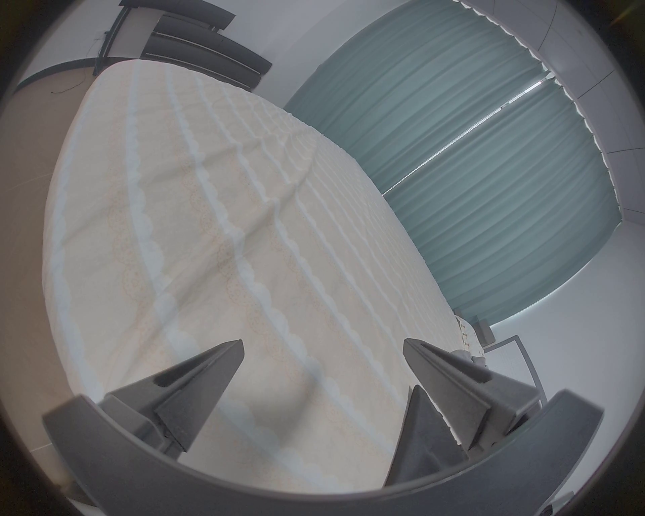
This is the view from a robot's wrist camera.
Check whether the distance from the camera to the spot at pixel column 178, row 274 exceeds 2 inches. Return JSON. -> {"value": true}
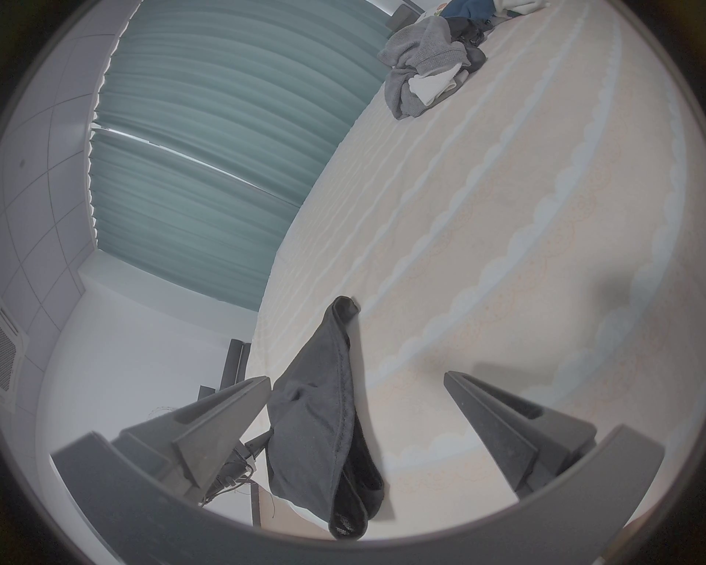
Check whether the distance from the camera to the spot at pixel column 271, row 141 exceeds 20 inches. Return JSON. -> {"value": true}
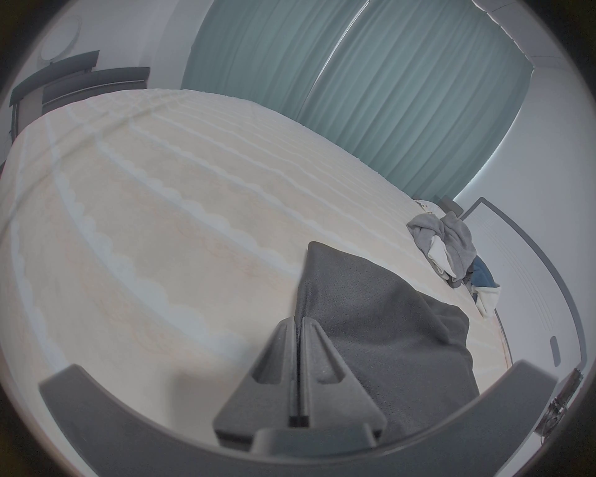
Check whether the distance from the camera to the spot at pixel column 182, row 368 exceeds 5 inches. Return JSON. -> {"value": false}
